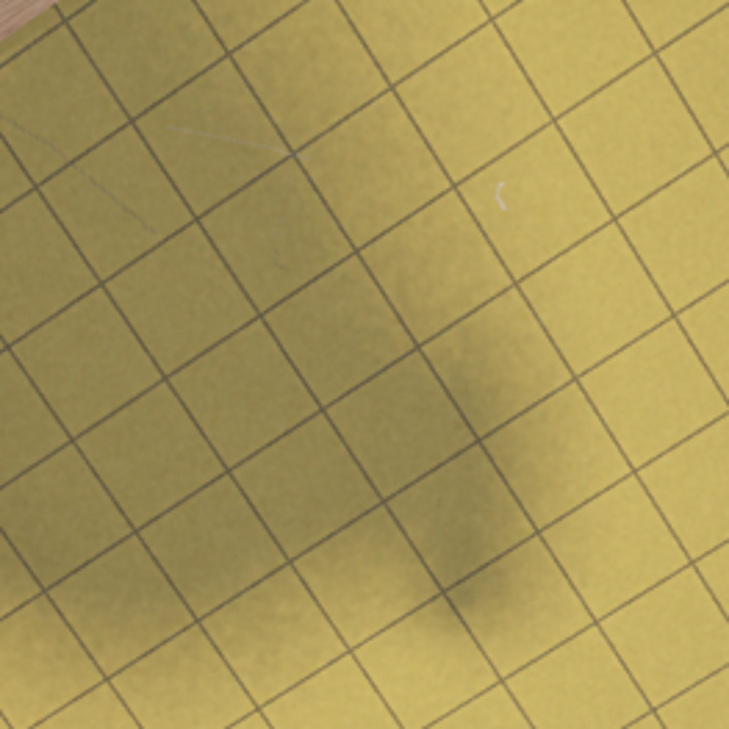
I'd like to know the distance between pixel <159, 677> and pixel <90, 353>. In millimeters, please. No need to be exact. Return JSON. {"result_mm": 48}
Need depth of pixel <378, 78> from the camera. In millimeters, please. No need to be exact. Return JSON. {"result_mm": 179}
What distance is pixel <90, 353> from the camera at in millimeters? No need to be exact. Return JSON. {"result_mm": 179}
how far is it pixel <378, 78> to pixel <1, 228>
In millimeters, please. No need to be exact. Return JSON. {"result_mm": 56}
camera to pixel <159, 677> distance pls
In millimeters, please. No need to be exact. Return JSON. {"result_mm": 185}
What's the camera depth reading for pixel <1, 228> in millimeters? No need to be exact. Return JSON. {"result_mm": 176}
